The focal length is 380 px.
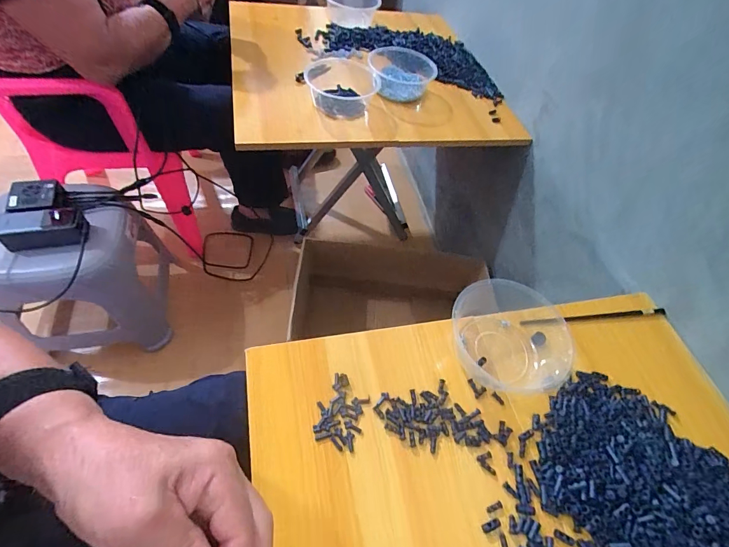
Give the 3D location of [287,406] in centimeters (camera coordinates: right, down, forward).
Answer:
(-8.3, 14.5, 41.0)

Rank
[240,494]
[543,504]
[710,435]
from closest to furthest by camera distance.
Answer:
1. [240,494]
2. [543,504]
3. [710,435]

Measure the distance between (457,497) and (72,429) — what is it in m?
0.340

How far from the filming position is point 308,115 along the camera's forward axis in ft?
2.674

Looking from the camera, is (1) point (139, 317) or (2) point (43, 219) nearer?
(2) point (43, 219)

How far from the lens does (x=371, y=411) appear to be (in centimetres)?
41.9

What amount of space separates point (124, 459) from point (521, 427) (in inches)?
15.33

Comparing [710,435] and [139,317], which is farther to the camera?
[139,317]

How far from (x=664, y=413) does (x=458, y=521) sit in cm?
29.9

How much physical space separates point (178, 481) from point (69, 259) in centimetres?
72.5

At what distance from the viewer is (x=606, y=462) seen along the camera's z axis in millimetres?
394

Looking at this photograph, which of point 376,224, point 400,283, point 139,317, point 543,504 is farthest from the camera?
point 376,224

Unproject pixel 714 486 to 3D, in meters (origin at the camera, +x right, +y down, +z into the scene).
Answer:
(0.365, 0.223, 0.394)

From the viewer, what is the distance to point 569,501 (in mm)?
381

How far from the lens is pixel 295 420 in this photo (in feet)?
1.325

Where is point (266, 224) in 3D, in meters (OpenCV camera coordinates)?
(-0.314, -0.157, 1.205)

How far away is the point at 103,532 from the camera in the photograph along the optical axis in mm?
181

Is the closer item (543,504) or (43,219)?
(543,504)

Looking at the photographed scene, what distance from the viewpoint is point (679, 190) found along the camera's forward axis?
55.1cm

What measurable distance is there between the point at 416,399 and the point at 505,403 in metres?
0.107

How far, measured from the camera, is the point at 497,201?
3.714ft

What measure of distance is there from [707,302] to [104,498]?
66.9cm

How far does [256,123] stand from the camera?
0.808 meters
